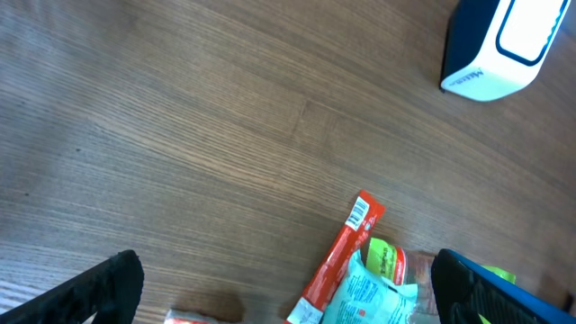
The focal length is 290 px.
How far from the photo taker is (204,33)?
0.260 meters

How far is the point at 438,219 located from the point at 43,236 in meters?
0.383

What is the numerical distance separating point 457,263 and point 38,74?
0.289 metres

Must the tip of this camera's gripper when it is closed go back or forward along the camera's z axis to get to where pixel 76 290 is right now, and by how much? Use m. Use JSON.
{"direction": "back", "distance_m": 0.027}

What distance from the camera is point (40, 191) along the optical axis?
21.6 centimetres

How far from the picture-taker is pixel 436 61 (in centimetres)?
35.1

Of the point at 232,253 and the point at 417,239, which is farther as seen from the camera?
the point at 417,239

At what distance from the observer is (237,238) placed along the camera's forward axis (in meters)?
0.264

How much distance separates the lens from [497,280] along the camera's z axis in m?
0.070

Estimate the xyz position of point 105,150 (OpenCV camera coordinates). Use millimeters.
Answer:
(-146, -10, 231)

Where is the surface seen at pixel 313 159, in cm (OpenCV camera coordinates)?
(2.5, -0.3, 29.2)

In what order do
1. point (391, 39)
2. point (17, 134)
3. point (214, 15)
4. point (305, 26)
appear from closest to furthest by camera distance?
point (17, 134), point (214, 15), point (305, 26), point (391, 39)

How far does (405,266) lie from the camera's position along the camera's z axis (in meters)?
0.316

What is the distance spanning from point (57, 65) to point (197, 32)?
111 millimetres

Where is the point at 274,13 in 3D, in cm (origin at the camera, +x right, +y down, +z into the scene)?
(-1.3, -14.6, 28.3)

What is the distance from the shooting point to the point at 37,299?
0.064 m

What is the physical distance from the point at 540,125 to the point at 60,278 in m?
0.585

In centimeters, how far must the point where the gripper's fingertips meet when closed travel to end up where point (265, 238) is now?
18.2

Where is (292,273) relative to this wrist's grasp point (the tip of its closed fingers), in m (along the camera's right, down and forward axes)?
(0.005, 0.073, 0.186)

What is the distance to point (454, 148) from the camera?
1.169 feet

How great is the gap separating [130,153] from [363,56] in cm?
24.8

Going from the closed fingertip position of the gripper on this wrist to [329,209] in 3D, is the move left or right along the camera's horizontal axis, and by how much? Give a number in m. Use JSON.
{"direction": "right", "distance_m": 0.043}

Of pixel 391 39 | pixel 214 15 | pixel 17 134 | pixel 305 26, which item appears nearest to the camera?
pixel 17 134

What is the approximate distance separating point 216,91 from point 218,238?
13.1cm

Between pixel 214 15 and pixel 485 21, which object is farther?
pixel 485 21

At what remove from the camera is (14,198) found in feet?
0.692

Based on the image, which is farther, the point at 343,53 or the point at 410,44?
the point at 410,44
